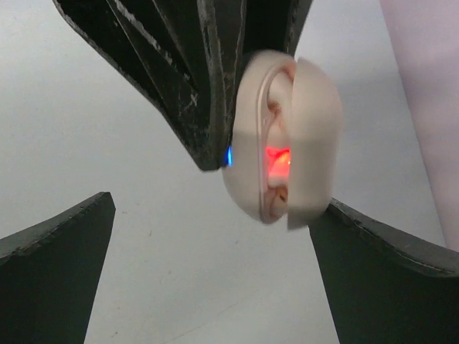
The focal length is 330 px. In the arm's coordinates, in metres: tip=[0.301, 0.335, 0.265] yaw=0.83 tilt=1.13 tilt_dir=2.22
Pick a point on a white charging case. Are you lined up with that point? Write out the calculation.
White charging case: at (279, 169)
Where the gripper would land if it went straight down: (209, 198)
Offset right in the image ≈ 0.007 m
Offset up in the image ≈ 0.006 m
Image right, in the arm's axes = (cos(yaw), sin(yaw)) = (cos(0.83), sin(0.83)) = (0.675, 0.738)
Image up, in the arm's axes = (-sin(yaw), cos(yaw)) = (-0.738, 0.675)
Move = offset right · image right + offset up · image up = 0.007 · (0.675, 0.738) + 0.006 · (-0.738, 0.675) = (0.000, 0.009) m
Goal = tip + move = (0.301, 0.335) + (0.000, 0.009) = (0.301, 0.344) m
Distance to move = √(0.000² + 0.009²) = 0.009 m
Lined up (within 0.02 m)? 0.009 < 0.02, so yes
